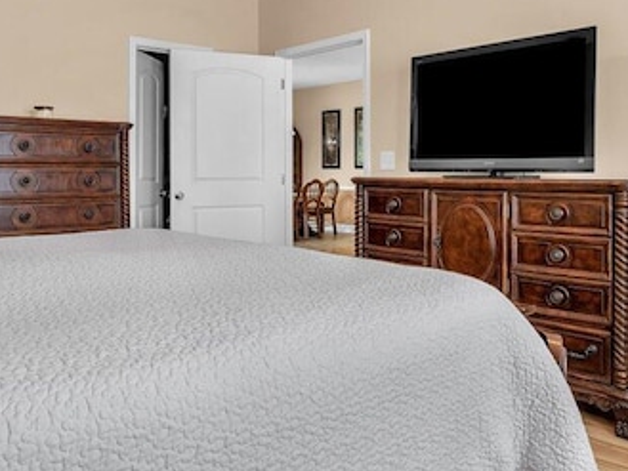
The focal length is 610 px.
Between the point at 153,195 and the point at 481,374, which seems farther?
the point at 153,195

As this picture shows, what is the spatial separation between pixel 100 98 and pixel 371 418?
12.2ft

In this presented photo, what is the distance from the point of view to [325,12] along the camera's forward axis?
4416 millimetres

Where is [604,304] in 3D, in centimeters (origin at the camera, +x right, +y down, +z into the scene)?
(120, 28, 261)

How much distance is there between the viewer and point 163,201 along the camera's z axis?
4885 mm

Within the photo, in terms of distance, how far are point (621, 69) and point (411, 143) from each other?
1162mm

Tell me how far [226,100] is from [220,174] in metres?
0.56

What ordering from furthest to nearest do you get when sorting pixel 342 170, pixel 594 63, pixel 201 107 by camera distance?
pixel 342 170 > pixel 201 107 > pixel 594 63

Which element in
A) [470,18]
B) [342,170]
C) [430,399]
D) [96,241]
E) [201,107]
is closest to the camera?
[430,399]

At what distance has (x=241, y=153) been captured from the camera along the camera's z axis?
4.57 metres

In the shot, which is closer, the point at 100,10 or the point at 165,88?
the point at 100,10

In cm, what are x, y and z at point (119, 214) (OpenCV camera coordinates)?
(-119, -13, 371)

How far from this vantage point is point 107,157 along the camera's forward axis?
12.0 ft

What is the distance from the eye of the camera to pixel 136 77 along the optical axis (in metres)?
4.35

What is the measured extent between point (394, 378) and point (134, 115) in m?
3.75

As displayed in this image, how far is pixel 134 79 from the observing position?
4.31 metres

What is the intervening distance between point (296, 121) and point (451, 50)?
726cm

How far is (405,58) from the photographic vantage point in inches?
154

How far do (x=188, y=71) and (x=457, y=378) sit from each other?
367 cm

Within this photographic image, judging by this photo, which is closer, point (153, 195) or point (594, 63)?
point (594, 63)

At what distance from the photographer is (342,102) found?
32.1 ft

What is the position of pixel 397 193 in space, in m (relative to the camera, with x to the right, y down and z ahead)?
(0.45, -0.24, 3.33)

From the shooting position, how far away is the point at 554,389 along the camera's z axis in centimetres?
130
